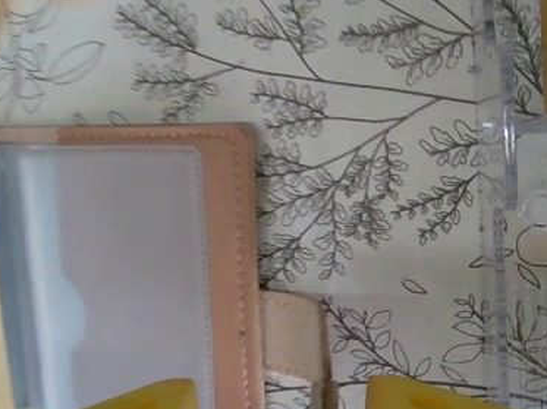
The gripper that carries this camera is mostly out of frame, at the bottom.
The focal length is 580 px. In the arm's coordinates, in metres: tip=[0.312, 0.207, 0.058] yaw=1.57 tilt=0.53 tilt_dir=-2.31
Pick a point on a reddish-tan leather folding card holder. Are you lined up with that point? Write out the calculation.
Reddish-tan leather folding card holder: at (229, 277)
Going straight down, the gripper lands at: (356, 321)
Gap right in the picture: about -0.033 m
Gap up in the picture: about 0.008 m
Picture right, in the arm's axes = (cos(yaw), sin(yaw)) = (cos(1.57), sin(1.57)) = (0.001, 1.000)
Picture up, in the arm's axes = (-sin(yaw), cos(yaw)) = (-1.000, 0.001)
Move = gap right * picture right + gap up * picture up = -0.033 * (0.001, 1.000) + 0.008 * (-1.000, 0.001) = (-0.008, -0.033) m
Target = tip + move = (0.312, 0.207) + (-0.008, -0.033) = (0.304, 0.174) m
Distance to move = sqrt((-0.008)^2 + (-0.033)^2) = 0.034 m
Lined up (within 0.02 m)? 0.034 >= 0.02, so no
